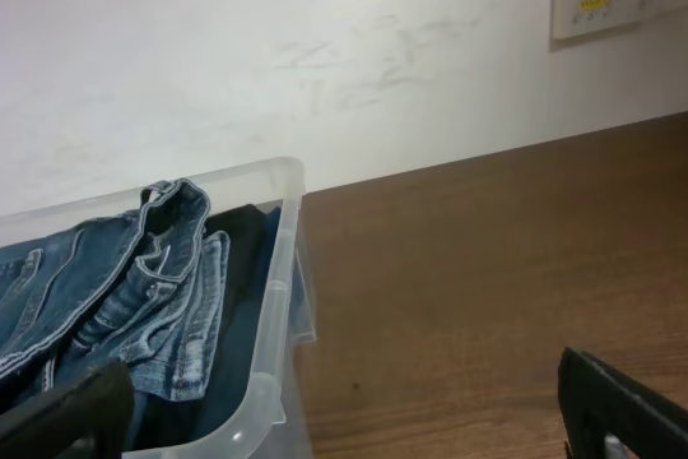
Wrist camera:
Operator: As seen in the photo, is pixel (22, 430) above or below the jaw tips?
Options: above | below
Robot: below
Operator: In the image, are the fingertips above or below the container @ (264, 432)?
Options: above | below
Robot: above
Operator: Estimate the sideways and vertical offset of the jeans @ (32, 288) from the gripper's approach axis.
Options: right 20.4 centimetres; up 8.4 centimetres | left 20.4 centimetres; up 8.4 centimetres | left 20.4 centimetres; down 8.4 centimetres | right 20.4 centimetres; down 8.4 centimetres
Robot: left 20.4 centimetres; down 8.4 centimetres
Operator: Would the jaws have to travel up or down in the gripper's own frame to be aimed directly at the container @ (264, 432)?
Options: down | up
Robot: down
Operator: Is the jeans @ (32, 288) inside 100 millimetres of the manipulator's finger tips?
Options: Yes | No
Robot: No
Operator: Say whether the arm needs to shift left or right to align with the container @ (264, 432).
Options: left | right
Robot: left
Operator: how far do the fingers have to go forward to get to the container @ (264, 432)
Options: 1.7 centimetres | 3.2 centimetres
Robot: 3.2 centimetres
